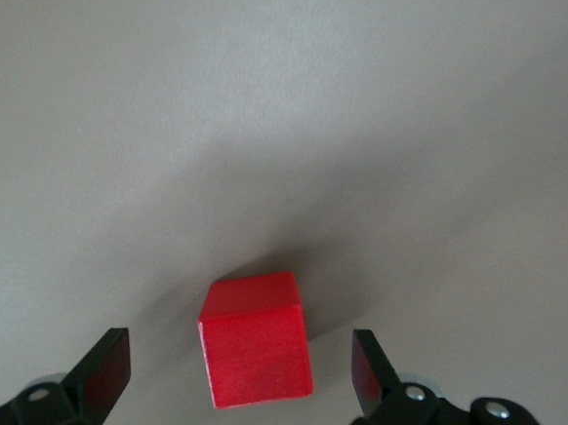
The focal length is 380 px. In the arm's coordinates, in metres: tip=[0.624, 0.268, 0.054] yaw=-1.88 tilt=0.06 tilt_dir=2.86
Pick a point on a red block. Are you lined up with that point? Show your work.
Red block: pixel (255, 352)
Spot straight below the gripper: (242, 335)
Offset right in the picture ≈ 0.006 m
Offset up in the picture ≈ -0.008 m
Picture right, in the arm's axes = (cos(yaw), sin(yaw)) = (cos(-1.88), sin(-1.88)) = (-0.304, -0.953)
Picture up, in the arm's axes = (-sin(yaw), cos(yaw)) = (0.953, -0.304)
Move = offset right × picture right + offset up × picture up = 0.006 × (-0.304, -0.953) + (-0.008) × (0.953, -0.304) = (-0.009, -0.003) m
Goal = tip + move = (0.624, 0.268) + (-0.009, -0.003) = (0.615, 0.265) m
Distance to move = √((-0.009)² + (-0.003)²) = 0.009 m
Lined up (within 0.02 m)? 0.009 < 0.02, so yes
